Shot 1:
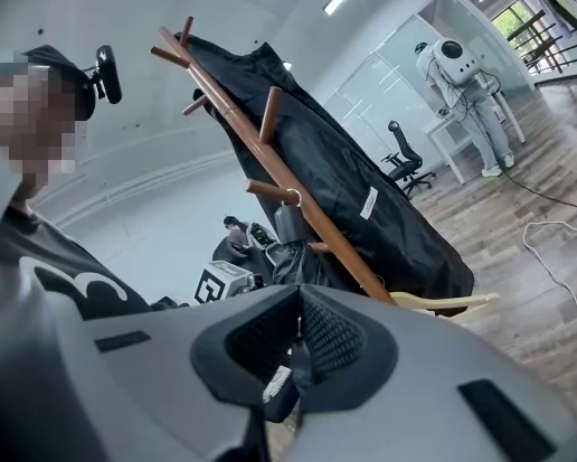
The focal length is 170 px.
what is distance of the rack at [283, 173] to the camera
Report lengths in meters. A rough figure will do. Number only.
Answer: 0.3
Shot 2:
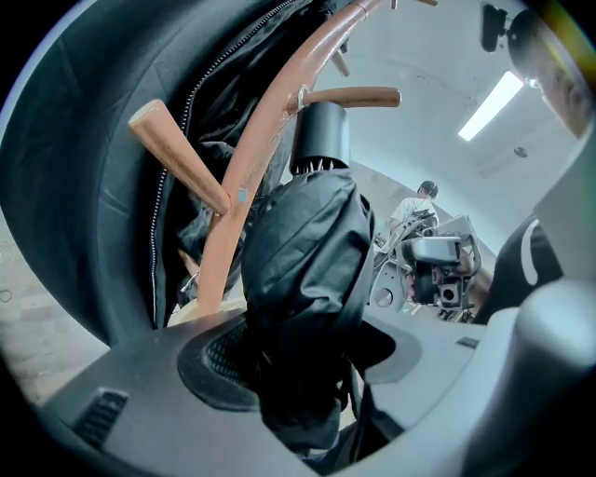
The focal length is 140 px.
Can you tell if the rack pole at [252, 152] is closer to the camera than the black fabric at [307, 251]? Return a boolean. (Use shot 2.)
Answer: false
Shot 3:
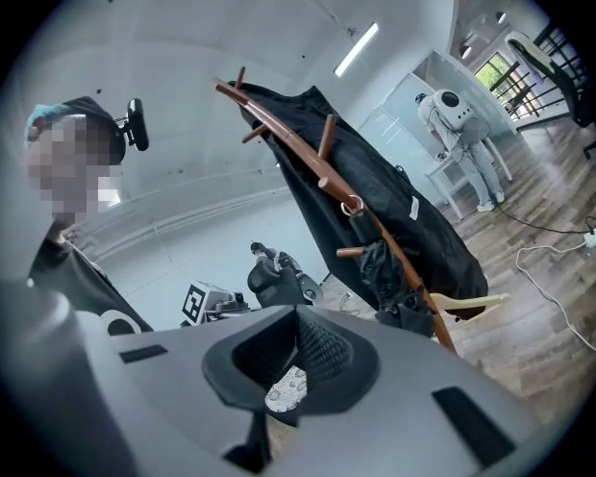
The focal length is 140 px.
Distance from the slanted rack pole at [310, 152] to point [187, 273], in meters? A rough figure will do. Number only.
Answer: 3.1
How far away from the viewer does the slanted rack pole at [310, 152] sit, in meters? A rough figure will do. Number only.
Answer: 0.3
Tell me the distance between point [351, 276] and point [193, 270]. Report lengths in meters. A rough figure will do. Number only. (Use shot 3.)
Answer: 3.0
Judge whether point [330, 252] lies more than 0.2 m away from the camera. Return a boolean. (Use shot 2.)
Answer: false
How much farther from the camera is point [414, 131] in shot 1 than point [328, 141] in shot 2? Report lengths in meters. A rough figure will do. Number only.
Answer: 2.1
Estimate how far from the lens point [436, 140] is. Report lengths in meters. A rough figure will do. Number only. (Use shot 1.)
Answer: 1.4
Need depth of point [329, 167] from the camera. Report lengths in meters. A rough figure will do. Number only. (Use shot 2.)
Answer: 0.1
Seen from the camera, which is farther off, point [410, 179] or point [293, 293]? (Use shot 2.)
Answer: point [410, 179]
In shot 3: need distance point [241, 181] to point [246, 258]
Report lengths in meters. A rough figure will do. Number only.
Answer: 1.9
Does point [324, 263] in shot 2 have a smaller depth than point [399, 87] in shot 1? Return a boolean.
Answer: true
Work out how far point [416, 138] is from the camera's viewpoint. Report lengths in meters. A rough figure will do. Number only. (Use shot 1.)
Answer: 2.2
